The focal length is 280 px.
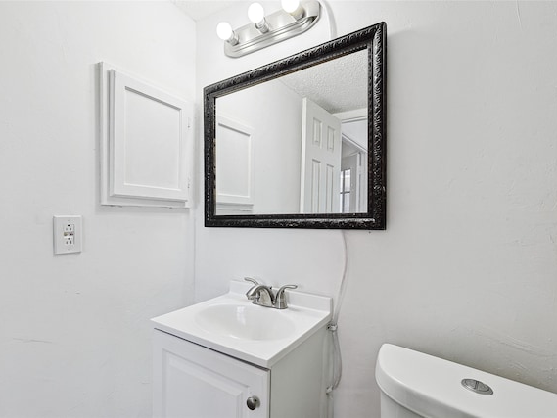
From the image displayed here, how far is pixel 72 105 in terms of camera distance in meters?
0.99

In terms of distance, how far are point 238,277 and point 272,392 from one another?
1.99 ft

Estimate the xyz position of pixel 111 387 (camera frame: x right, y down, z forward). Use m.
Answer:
(-0.66, 0.70, 1.10)

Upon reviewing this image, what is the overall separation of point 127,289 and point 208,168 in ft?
2.08

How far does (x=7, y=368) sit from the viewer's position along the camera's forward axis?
84 centimetres

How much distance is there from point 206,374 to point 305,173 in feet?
2.53

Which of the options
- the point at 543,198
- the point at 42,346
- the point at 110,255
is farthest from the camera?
the point at 110,255

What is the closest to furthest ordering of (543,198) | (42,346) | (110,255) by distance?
1. (543,198)
2. (42,346)
3. (110,255)

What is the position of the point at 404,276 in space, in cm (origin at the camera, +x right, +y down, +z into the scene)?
(41, 22, 94)

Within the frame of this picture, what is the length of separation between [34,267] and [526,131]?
4.91 feet

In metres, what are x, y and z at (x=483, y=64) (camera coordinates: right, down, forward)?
(0.58, -0.41, 0.83)

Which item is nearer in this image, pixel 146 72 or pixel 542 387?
pixel 542 387

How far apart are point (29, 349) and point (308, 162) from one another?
44.8 inches

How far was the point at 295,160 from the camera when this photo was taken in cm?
117

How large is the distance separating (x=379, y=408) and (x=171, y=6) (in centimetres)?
188

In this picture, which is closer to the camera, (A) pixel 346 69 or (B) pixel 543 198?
(B) pixel 543 198

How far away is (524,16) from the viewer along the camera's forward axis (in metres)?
0.78

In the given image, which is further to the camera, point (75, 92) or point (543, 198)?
point (75, 92)

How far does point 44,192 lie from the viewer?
917 mm

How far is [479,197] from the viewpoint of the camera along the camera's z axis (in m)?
0.83

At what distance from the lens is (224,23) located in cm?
124

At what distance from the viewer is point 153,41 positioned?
1.26 meters

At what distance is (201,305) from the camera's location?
1.15 meters
